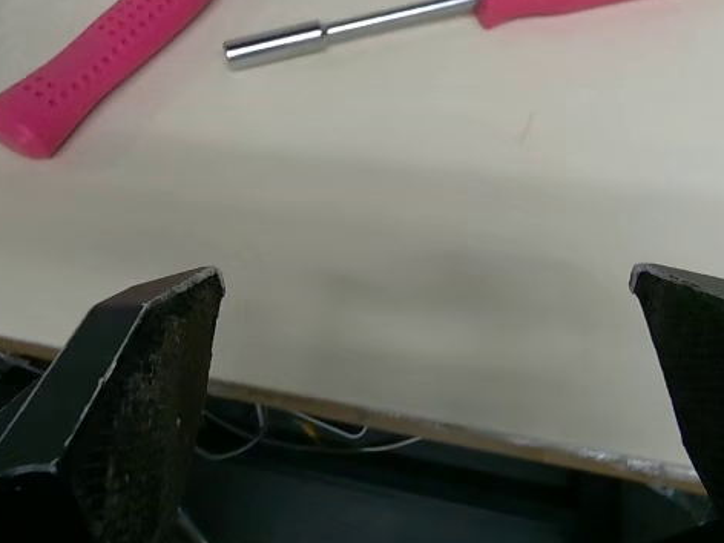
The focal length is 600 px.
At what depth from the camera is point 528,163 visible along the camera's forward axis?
17.5 cm

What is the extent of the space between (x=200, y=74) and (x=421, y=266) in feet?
0.35

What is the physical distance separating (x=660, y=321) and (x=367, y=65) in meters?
0.14

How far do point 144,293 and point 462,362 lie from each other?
8.5 centimetres

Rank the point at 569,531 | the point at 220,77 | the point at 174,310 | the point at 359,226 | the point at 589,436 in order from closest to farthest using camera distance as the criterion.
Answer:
the point at 174,310
the point at 589,436
the point at 359,226
the point at 220,77
the point at 569,531

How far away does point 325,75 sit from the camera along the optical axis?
198mm

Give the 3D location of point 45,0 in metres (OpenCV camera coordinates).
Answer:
(-0.121, -0.103, 0.224)

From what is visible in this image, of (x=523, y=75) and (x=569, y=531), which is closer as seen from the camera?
(x=523, y=75)

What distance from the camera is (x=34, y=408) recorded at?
6.0cm

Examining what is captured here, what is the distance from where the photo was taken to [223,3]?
221mm

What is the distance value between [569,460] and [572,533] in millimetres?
785

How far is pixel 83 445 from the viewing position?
59 millimetres

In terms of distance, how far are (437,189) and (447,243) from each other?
19 millimetres

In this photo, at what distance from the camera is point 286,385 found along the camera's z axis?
14.6 centimetres

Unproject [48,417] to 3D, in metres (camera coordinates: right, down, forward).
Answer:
(-0.030, 0.014, 0.059)

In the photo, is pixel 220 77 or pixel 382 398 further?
pixel 220 77

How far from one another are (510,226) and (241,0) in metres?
0.14

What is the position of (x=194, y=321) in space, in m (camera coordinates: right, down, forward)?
(-0.024, 0.007, 0.087)

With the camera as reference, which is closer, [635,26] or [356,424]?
[356,424]

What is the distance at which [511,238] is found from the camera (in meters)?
0.16

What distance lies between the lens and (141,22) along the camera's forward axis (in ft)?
0.67

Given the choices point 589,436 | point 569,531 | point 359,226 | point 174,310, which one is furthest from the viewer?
point 569,531

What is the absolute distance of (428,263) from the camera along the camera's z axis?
0.16m
